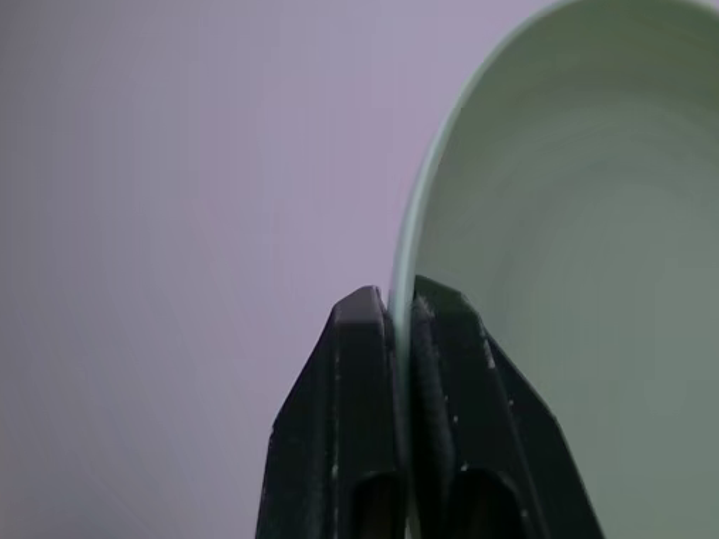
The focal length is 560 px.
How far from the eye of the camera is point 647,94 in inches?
5.81

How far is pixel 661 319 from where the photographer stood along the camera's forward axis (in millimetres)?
147

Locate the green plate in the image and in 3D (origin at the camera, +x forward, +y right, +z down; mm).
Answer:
(604, 281), at (139, 60, 3)

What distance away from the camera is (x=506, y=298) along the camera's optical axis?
0.13 m

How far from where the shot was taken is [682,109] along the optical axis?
154 mm

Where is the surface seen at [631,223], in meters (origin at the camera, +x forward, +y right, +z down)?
(0.147, 0.071, -0.012)

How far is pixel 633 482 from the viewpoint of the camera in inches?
5.36

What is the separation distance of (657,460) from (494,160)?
8.5 cm

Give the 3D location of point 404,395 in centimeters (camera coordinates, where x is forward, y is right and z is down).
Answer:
(7.6, 0.6, 1.7)

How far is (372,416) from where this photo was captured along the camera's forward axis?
2.54 inches

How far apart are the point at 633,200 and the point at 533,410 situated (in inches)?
3.99

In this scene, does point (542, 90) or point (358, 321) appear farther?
point (542, 90)

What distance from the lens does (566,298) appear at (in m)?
0.13

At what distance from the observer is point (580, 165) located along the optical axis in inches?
5.47

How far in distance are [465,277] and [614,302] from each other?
0.04 metres

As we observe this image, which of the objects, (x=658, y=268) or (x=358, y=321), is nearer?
(x=358, y=321)

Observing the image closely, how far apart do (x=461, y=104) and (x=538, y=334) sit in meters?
0.06
